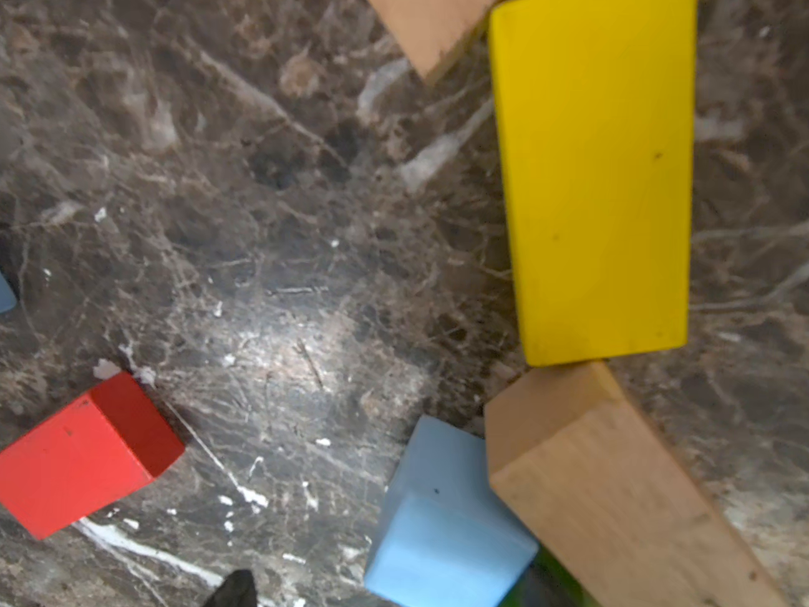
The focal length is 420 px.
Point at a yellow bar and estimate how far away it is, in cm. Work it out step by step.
Location: (591, 43)
Edge pixels: (503, 172), (691, 172)
Size in the image = 691 - 503 = 188 px
Physical size ≈ 3.1 cm
Depth = focal length · physical size / size in the image = 420 · 3.1 / 188 = 6.9 cm
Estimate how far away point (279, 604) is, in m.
0.154
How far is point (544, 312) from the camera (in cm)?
8.4
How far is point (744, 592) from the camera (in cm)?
8.2
